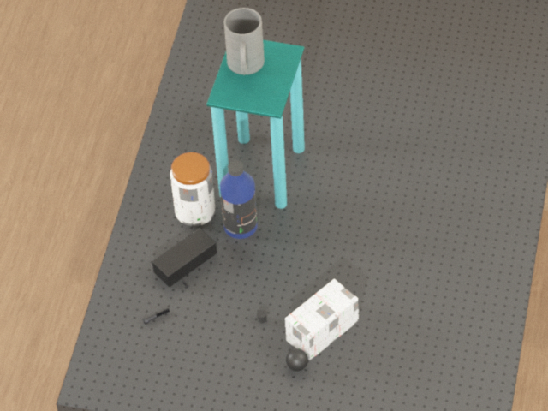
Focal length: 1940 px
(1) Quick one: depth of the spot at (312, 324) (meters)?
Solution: 3.67
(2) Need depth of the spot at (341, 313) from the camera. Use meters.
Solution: 3.68
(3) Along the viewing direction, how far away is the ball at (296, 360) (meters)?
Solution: 3.66
